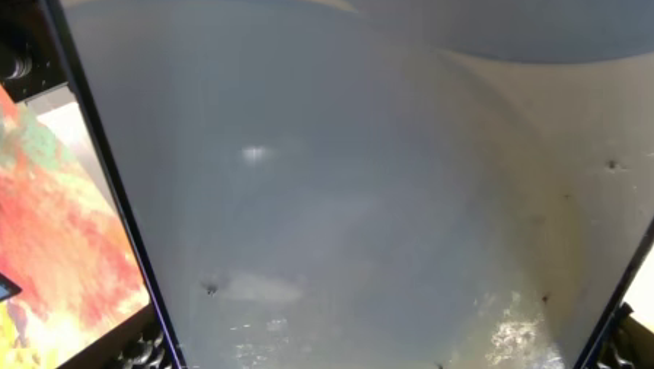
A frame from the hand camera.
**Question:** How far from the camera would you say point x=73, y=234 is? A rough figure will do.
**Answer:** around 1.6 m

**Question:** distance from camera to point x=47, y=353? A rough figure will do.
**Answer:** around 1.8 m

**Question:** How far from the camera would you say point x=70, y=299 is? A rough figure will do.
**Answer:** around 1.7 m

**Question:** Which one is more in the foreground, point x=24, y=315 or point x=190, y=314?
**Answer:** point x=190, y=314

**Question:** Q: distance between point x=70, y=299 and point x=560, y=302? A rough figure will do.
**Answer:** around 1.9 m

